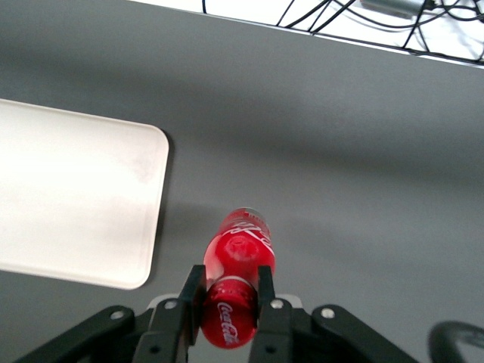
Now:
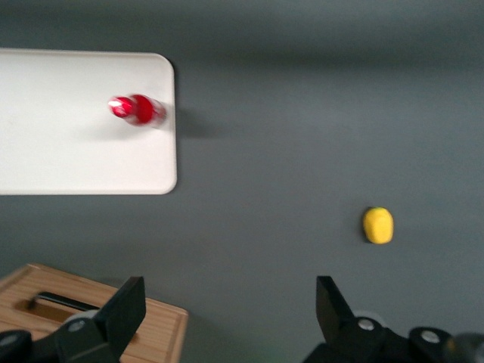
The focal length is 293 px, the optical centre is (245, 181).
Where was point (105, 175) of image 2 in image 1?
[66, 253]
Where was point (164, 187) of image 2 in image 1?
[134, 281]
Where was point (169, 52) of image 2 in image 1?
[170, 125]
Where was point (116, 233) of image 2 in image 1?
[64, 325]
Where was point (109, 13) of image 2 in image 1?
[108, 73]
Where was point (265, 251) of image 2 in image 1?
out of view
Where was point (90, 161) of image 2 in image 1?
[51, 234]
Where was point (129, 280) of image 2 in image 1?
on the gripper
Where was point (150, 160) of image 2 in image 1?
[122, 245]
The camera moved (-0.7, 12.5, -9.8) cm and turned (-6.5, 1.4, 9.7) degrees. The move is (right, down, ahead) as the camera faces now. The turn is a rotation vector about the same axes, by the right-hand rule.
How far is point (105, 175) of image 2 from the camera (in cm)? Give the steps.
Match in image 1: (66, 253)
Lens distortion: small
With the camera's turn undone = (66, 253) rotated by (6.5, -1.4, -9.7) degrees = (73, 249)
Parallax in y = 249 − 175 = 74 px
Pixels from centre = 249 − 181 = 68 px
Depth = (focal length × move down − pixels from centre × move ahead) / parallax = (293 × 12.5 − 68 × (-9.8)) / 74 = (3662.5 − (-666.4)) / 74 = 4328.9 / 74 = 58.5 cm
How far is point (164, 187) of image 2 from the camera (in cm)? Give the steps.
Match in image 1: (134, 281)
Lens distortion: small
With the camera's turn undone = (134, 281) rotated by (6.5, -1.4, -9.7) degrees = (145, 263)
Parallax in y = 263 − 187 = 76 px
Pixels from centre = 263 − 181 = 82 px
Depth = (focal length × move down − pixels from centre × move ahead) / parallax = (293 × 12.5 − 82 × (-9.8)) / 76 = (3662.5 − (-803.6)) / 76 = 4466.1 / 76 = 58.8 cm
